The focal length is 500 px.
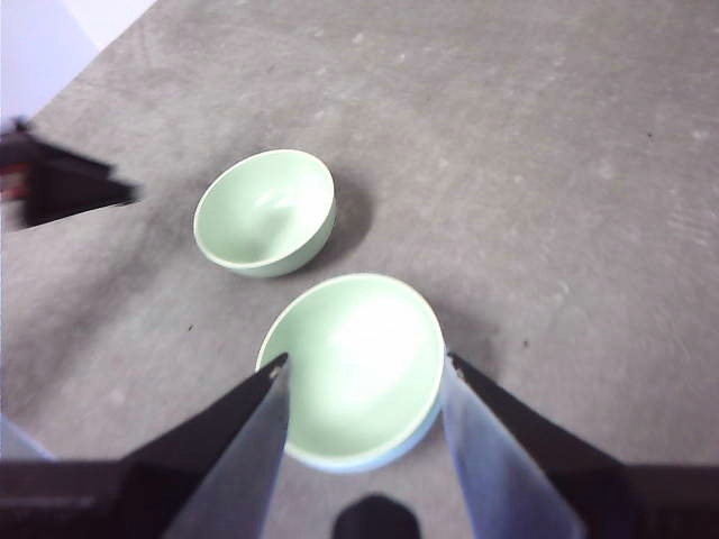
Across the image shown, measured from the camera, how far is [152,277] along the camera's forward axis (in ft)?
1.723

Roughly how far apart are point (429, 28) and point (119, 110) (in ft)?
1.434

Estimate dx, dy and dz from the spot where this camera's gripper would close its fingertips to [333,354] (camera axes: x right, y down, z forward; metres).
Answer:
(-0.028, 0.044, 0.275)

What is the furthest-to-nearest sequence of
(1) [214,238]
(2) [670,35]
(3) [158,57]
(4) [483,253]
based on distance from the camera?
(3) [158,57] → (2) [670,35] → (1) [214,238] → (4) [483,253]

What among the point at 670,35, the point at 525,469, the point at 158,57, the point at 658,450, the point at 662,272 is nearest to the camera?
the point at 525,469

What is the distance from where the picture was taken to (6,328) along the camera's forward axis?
0.535 metres

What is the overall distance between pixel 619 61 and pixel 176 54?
1.962 ft

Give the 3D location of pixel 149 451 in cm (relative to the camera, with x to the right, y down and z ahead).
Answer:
(-3.5, 3.0, 8.2)

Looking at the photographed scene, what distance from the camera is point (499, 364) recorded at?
388 mm

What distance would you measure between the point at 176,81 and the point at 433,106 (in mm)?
383

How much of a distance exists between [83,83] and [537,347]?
76.5cm

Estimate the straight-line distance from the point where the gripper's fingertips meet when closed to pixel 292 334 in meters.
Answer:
0.271

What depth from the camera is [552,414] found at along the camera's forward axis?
0.359 m

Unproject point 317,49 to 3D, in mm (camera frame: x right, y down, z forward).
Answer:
(-67, -288, 672)

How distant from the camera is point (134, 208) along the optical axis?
59.1cm

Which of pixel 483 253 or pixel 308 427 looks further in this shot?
pixel 483 253

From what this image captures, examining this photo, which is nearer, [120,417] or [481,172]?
[120,417]

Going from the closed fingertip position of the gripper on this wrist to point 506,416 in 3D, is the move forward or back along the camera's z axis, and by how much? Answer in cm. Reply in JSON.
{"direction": "back", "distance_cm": 3.7}

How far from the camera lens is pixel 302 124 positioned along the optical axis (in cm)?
59.9

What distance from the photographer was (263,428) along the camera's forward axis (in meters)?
0.104

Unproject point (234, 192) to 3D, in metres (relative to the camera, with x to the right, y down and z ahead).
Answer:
(-0.133, -0.075, 0.502)

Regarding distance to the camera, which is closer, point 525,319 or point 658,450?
point 658,450

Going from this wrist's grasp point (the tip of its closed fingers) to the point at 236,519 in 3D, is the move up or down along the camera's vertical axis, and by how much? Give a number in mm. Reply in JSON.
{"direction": "down", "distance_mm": 19}

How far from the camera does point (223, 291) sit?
1.618 ft

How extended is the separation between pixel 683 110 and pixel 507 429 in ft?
1.623

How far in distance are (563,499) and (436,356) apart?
0.944ft

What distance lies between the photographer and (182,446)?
0.084 m
